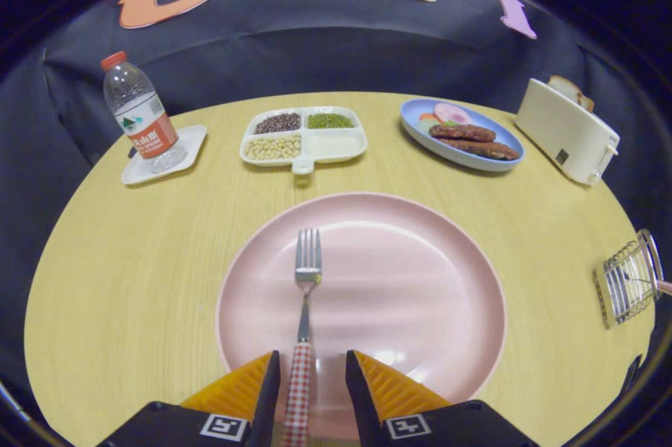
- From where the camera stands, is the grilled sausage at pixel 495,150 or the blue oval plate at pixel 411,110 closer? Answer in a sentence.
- The closer one is the grilled sausage.
